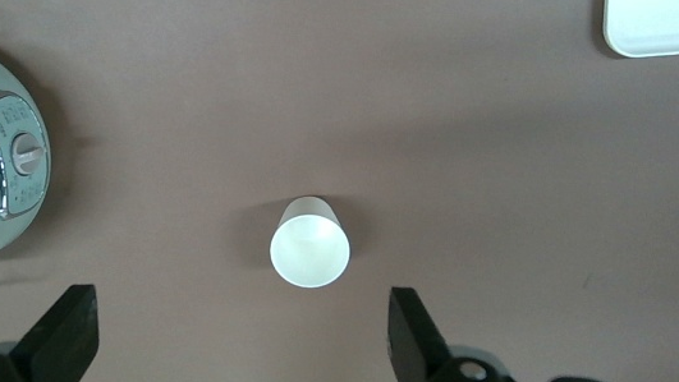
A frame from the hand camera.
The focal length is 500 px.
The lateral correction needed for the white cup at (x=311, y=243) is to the right.
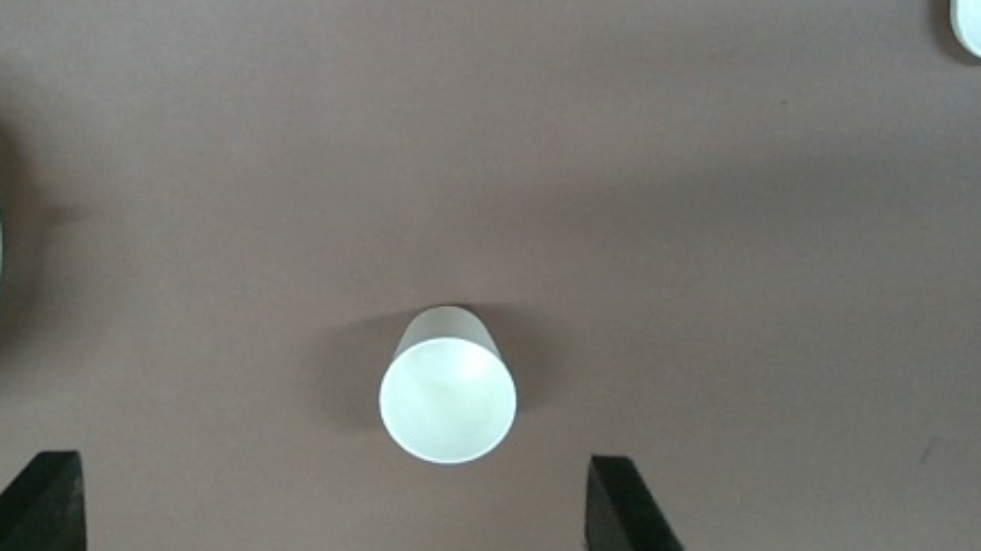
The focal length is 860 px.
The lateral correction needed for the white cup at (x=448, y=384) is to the right.
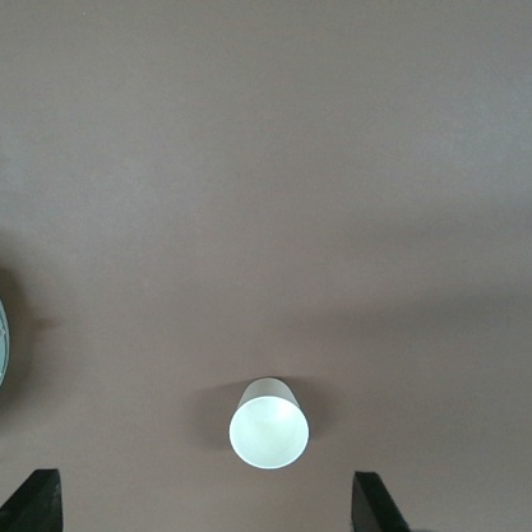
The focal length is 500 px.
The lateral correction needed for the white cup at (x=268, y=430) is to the right.
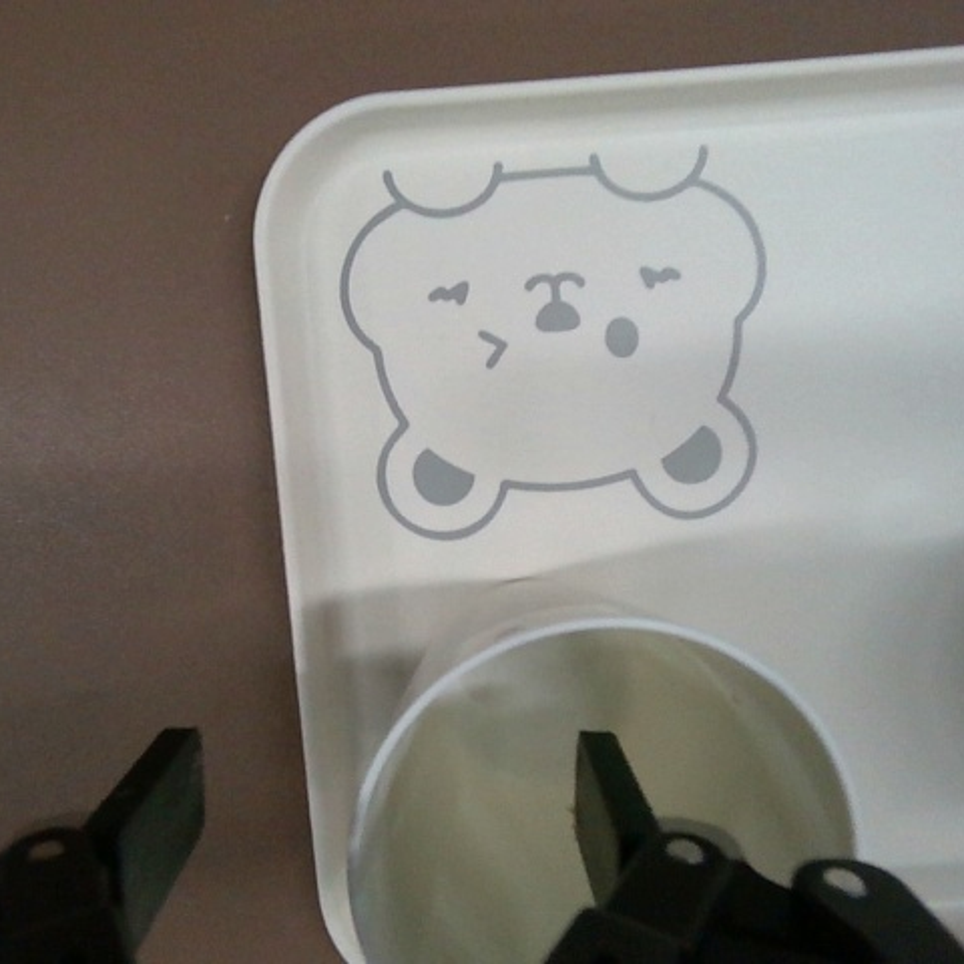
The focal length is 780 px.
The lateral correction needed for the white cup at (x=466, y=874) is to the right.
